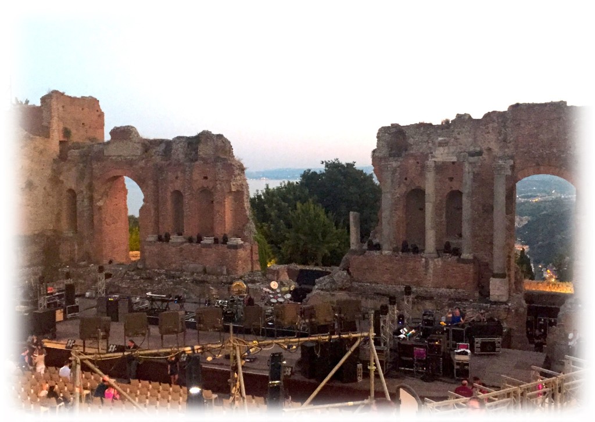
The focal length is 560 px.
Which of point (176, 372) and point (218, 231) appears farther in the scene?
point (218, 231)

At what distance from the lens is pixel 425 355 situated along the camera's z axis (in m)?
14.3

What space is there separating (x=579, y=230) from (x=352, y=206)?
26.0m

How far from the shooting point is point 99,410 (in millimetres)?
10062

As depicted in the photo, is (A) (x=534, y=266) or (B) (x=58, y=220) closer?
(B) (x=58, y=220)

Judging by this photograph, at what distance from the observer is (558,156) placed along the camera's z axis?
19016 mm

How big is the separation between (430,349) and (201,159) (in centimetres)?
1424

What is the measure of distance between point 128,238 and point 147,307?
9.19m

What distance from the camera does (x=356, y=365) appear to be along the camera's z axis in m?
14.1

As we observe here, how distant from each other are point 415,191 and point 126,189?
1497cm

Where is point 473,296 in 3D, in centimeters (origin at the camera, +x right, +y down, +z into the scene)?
(610, 296, 1930)

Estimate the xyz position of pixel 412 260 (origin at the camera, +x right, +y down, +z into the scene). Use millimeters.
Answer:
(4169, 1815, 20250)

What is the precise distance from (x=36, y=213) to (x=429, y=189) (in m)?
18.3

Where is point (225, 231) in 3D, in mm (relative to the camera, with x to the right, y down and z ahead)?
(-3157, 913, 24328)

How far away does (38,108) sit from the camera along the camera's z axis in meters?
27.2

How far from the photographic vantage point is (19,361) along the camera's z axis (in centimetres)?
1503

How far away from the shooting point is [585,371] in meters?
9.48

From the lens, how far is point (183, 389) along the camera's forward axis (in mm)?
12328

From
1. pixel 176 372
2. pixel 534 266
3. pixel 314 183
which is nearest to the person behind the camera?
pixel 176 372

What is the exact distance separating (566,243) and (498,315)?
3903 centimetres

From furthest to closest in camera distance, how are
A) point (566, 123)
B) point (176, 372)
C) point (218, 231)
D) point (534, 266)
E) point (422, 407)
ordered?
point (534, 266) → point (218, 231) → point (566, 123) → point (176, 372) → point (422, 407)

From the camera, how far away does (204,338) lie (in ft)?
59.4

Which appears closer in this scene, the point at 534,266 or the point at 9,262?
the point at 9,262
